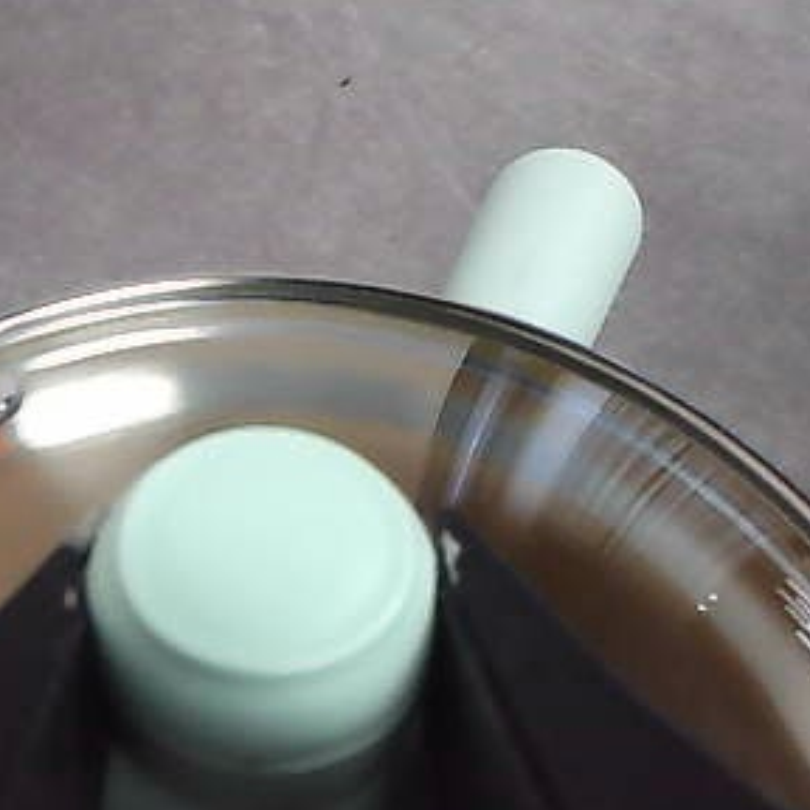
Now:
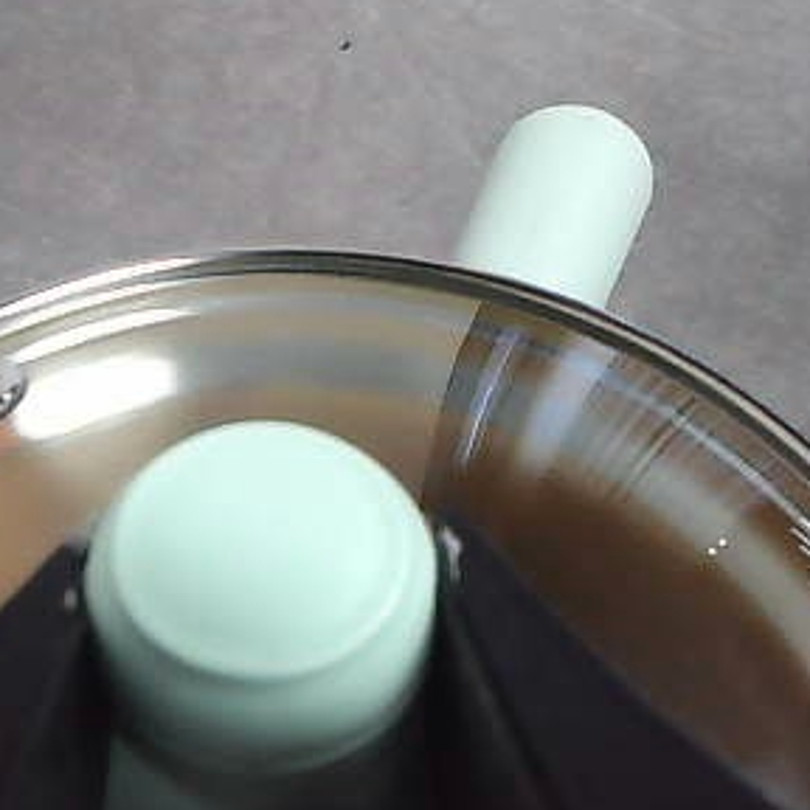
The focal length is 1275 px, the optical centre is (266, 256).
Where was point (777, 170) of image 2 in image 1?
[763, 226]
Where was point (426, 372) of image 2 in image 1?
[418, 404]
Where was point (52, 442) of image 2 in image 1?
[48, 452]
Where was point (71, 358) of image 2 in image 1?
[69, 373]
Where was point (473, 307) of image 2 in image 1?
[466, 343]
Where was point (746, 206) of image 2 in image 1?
[731, 261]
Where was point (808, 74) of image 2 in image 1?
[797, 135]
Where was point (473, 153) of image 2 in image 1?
[465, 194]
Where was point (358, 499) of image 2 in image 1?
moved
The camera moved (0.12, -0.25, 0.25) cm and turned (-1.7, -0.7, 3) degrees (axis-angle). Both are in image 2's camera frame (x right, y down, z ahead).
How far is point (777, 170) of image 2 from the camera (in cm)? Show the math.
In image 1: (763, 226)
Lens distortion: small
Corrected for the turn = (763, 226) rotated by (1.7, 0.7, -3) degrees = (778, 161)
Disparity in y = 161 - 170 = -9 px, too small to triangulate
Estimated depth: about 42.2 cm
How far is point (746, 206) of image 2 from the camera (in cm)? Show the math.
In image 1: (731, 261)
Lens distortion: small
Corrected for the turn = (731, 261) rotated by (1.7, 0.7, -3) degrees = (748, 198)
Disparity in y = 198 - 206 = -8 px, too small to triangulate
Estimated depth: about 41.0 cm
